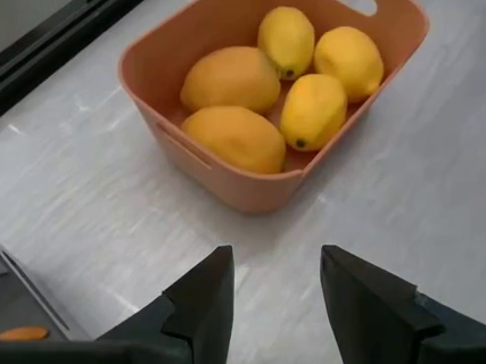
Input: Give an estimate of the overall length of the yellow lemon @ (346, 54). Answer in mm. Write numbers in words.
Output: sixty-three millimetres
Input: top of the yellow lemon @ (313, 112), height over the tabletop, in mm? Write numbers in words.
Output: fifty millimetres
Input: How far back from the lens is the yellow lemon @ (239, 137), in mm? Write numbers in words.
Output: two hundred forty-five millimetres
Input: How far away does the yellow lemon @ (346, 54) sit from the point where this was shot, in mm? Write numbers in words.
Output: two hundred ninety-two millimetres
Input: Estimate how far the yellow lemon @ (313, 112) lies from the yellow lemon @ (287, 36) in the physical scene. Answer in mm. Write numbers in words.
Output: eighty-one millimetres
